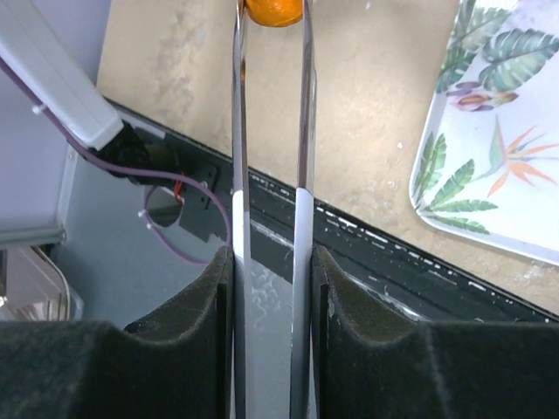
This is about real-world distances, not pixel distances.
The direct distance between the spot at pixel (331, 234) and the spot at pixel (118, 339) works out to 44.2 centimetres.
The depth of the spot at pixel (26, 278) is 85.6 centimetres.
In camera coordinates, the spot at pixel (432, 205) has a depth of 40.6 centimetres.
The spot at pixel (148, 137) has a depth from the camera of 63.9 centimetres.
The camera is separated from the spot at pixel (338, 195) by 46.8 centimetres.
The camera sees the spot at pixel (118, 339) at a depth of 3.9 centimetres.
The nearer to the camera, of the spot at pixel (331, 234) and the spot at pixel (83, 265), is the spot at pixel (331, 234).
